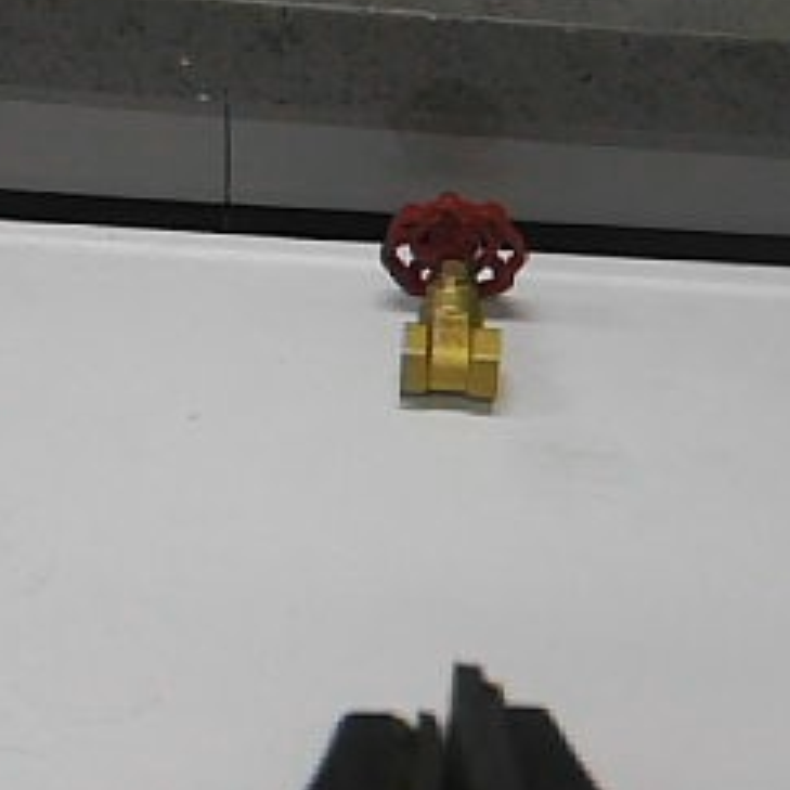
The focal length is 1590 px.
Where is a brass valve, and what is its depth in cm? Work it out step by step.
Position in the image: (453, 251)
Opposite edges: (423, 398), (465, 201)
Size in the image = √((465 − 423)² + (398 − 201)²) = 201 px
Physical size ≈ 7.4 cm
Depth = focal length × physical size ÷ size in the image = 1590 × 7.4 ÷ 201 = 58.5 cm
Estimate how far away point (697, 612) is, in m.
0.48
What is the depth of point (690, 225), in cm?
62.8
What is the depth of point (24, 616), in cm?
45.5
